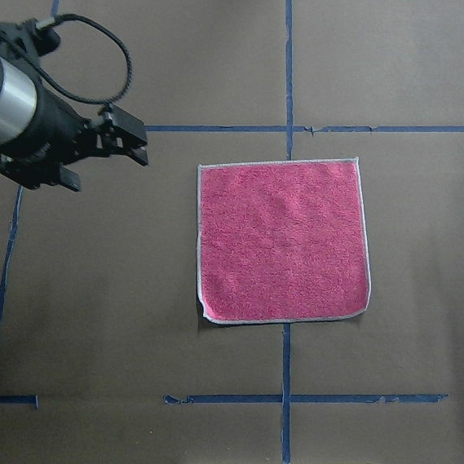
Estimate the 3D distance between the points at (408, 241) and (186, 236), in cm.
32.4
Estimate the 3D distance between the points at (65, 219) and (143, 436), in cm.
33.0
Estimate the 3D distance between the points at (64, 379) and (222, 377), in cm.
21.1
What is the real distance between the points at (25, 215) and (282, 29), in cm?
50.2
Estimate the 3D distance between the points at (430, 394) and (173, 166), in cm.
49.4
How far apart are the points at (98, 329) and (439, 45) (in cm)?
69.3
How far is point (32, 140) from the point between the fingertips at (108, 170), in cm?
16.1
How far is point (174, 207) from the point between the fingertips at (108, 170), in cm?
18.0
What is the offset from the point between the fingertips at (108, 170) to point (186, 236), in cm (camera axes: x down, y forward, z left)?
9.0, 14.9, -6.3
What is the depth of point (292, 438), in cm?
73.8
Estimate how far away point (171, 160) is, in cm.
88.1
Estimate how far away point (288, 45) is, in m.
0.951
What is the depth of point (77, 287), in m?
0.804
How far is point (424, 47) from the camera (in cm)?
95.2
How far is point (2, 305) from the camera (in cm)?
79.3
